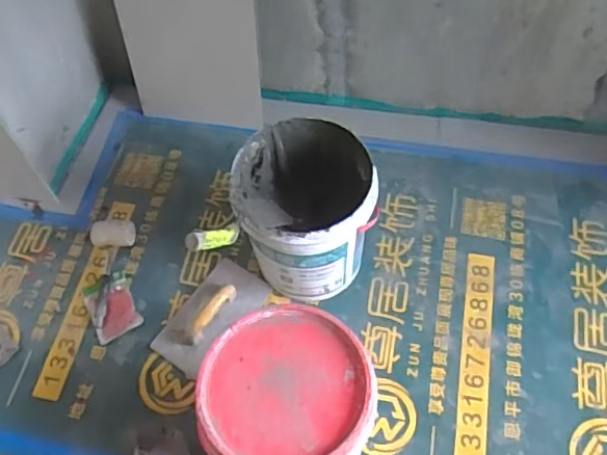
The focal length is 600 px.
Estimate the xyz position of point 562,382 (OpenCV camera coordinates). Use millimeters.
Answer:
(587, 351, 1348)

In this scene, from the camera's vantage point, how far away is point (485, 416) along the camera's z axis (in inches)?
52.22

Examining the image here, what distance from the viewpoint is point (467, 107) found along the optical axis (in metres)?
1.671

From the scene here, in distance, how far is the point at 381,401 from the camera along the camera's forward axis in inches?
52.95

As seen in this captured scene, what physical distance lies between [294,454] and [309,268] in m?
0.441

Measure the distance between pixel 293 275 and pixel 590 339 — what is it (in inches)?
27.97

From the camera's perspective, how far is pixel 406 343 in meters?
1.421

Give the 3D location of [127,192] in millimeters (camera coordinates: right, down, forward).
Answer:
(-519, -103, 1755)

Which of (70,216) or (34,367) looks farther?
(70,216)

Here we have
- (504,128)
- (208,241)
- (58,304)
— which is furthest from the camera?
(504,128)

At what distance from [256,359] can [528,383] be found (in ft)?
2.174

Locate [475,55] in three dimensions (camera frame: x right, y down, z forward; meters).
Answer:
(0.441, -0.441, 1.529)

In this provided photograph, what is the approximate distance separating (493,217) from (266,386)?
80.6 cm

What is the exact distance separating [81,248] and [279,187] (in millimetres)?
601

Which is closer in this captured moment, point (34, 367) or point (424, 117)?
point (34, 367)

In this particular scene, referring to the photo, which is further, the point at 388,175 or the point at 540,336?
the point at 388,175

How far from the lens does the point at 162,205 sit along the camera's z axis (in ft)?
5.419

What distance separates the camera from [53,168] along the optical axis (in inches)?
67.46

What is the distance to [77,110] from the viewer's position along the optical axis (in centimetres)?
180.0

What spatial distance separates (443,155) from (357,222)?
0.574 m

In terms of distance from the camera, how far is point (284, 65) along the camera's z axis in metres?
1.710

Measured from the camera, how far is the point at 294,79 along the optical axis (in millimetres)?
1742

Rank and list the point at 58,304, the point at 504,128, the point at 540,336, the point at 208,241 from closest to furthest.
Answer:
the point at 208,241 < the point at 540,336 < the point at 58,304 < the point at 504,128
